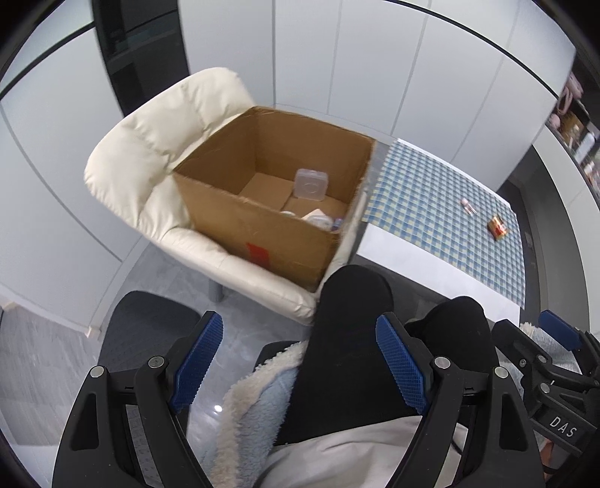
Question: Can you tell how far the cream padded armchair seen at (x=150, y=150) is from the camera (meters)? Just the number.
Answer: 0.389

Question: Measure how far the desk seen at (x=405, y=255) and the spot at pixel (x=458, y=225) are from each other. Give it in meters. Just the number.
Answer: 0.231

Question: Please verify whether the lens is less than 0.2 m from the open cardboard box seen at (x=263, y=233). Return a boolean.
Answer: false

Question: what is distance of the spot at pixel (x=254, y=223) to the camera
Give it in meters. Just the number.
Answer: 0.345

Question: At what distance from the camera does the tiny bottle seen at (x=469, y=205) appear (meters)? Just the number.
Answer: 0.569

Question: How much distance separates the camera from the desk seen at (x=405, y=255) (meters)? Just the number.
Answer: 0.481

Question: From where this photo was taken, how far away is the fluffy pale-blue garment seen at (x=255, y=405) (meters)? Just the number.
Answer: 0.257

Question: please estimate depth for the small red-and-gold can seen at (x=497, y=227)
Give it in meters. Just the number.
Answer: 0.496

